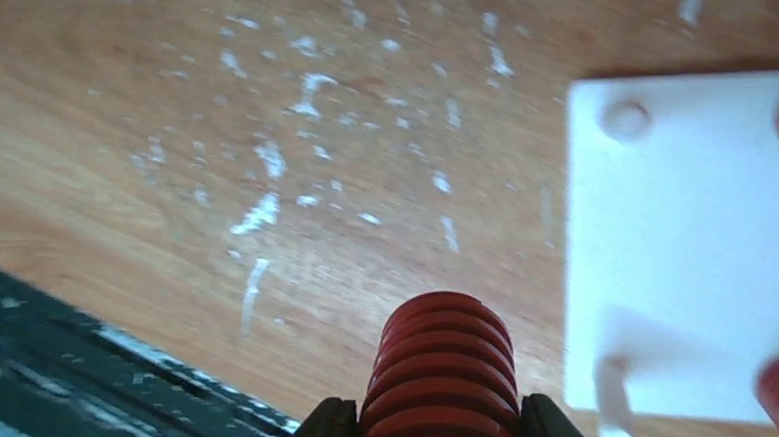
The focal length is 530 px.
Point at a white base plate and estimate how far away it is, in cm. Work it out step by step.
Position in the image: (715, 236)
Edge pixels: (713, 419), (718, 76)
Apparent span = √((718 − 713)² + (419 − 76)²) = 343 px
Actual span ≈ 15.8 cm
Distance from the camera = focal length × actual span ÷ apparent span = 530 × 15.8 ÷ 343 = 24.4 cm
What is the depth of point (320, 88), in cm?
28.4
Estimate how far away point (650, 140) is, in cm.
23.7
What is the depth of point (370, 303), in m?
0.300
